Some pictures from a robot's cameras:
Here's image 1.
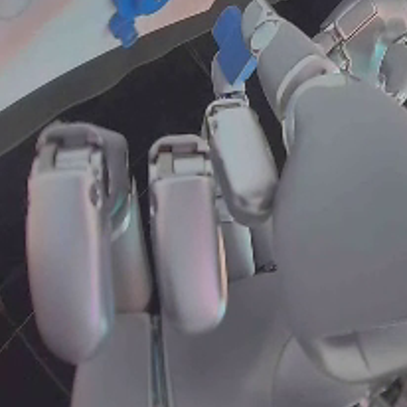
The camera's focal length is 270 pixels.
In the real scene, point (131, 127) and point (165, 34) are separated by 49 centimeters, point to point.
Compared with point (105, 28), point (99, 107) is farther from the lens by 51 centimeters.
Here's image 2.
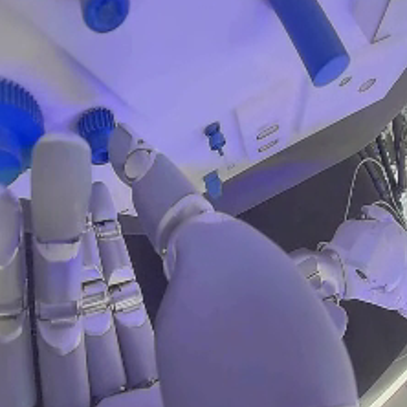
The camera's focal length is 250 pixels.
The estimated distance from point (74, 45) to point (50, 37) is 1 centimeter.
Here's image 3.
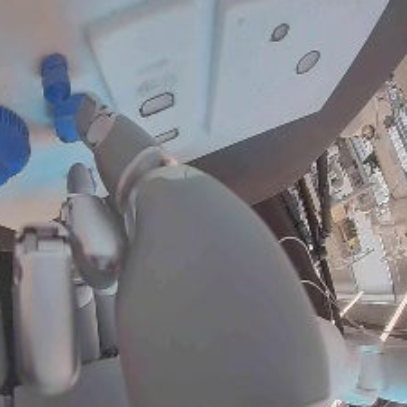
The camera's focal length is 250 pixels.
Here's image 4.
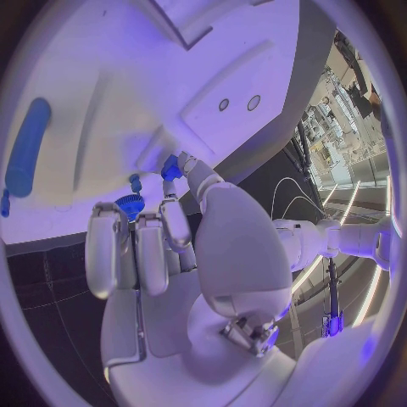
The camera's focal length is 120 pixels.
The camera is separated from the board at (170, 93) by 8 centimeters.
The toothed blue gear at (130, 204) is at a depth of 16 centimeters.
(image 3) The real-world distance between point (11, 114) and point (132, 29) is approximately 8 centimeters.
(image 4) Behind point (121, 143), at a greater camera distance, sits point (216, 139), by 7 centimeters.
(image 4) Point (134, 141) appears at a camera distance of 10 centimeters.
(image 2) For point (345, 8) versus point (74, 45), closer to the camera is point (74, 45).
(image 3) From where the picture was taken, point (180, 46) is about 12 centimeters away.
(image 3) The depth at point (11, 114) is 10 centimeters.
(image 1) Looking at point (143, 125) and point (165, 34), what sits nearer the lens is point (165, 34).
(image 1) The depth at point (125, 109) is 76 centimeters.
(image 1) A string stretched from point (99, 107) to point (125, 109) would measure 8 centimeters.
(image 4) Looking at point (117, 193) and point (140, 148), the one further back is point (117, 193).
